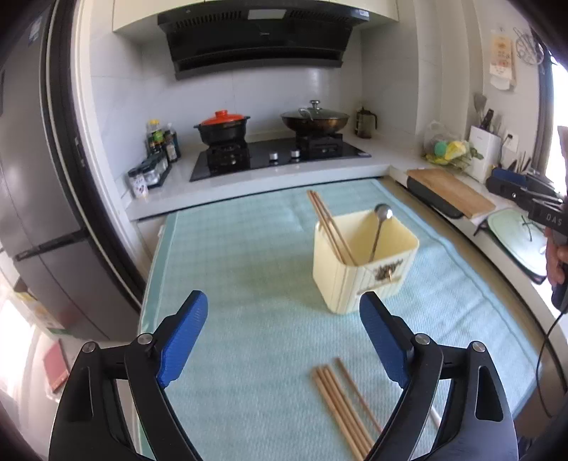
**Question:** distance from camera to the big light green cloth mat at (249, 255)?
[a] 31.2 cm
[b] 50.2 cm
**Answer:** [b] 50.2 cm

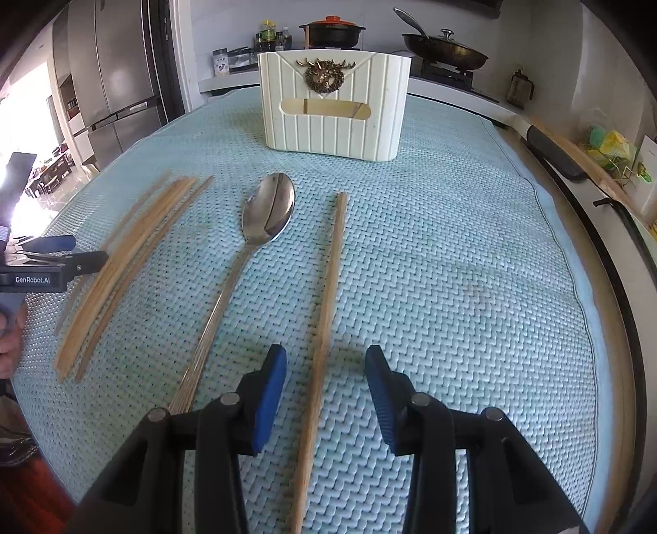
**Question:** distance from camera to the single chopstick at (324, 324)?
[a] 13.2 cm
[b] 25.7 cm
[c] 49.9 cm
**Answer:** [a] 13.2 cm

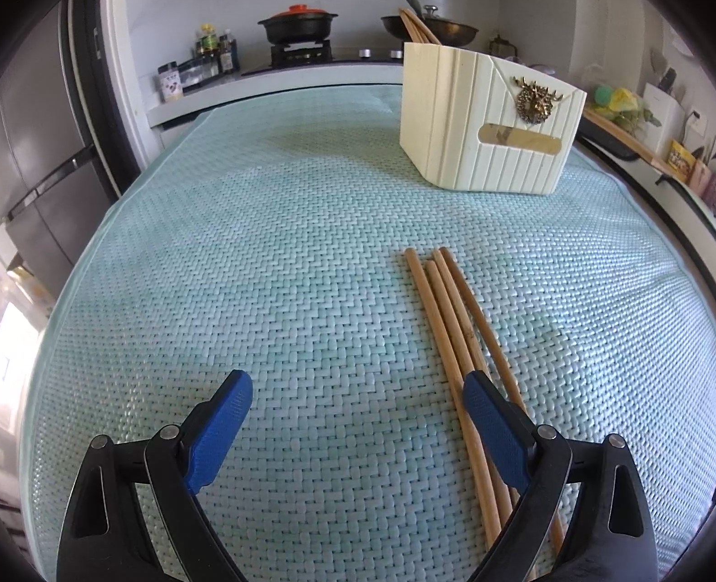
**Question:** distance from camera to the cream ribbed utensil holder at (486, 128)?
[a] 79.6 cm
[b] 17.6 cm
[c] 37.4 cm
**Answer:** [b] 17.6 cm

